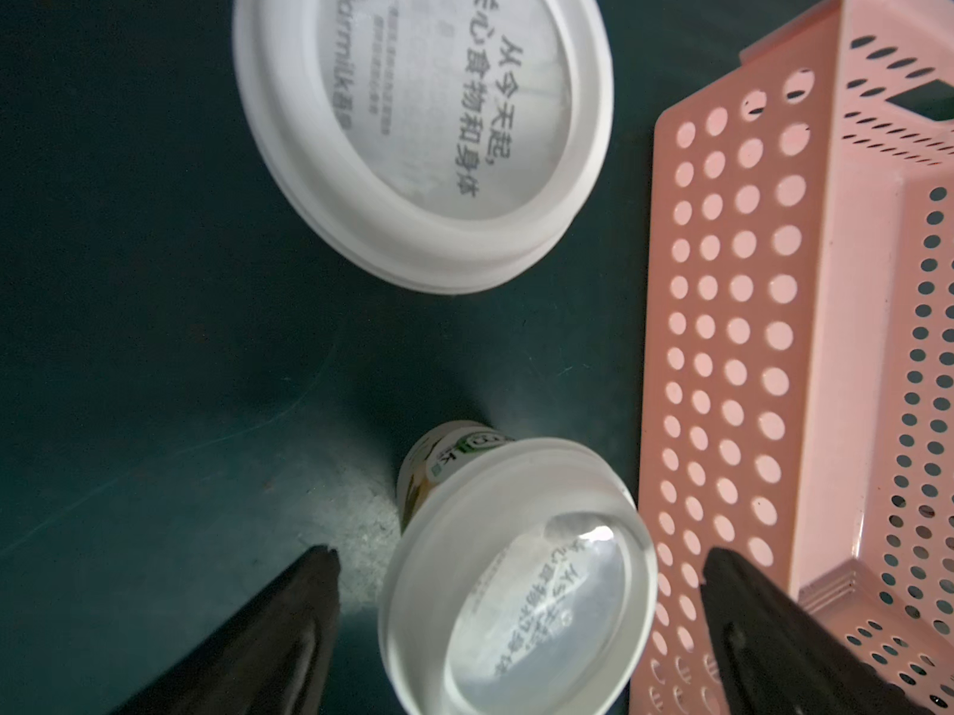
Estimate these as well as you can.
How distant is the yogurt lid located at (x=431, y=112) from the gripper fingertips? Report lengths in cm. Leave out the unit.
9.7
Give me the fingertip distance to the white-lidded yogurt cup located at (x=519, y=599). Report lengths in cm. Leave out the unit.
0.7
What's the move from fingertips to the pink basket located at (x=869, y=239), per gripper axis? Report lengths in cm. Leave out the unit. Count left and down and forward as positive.
[-23.3, -2.7, +20.8]
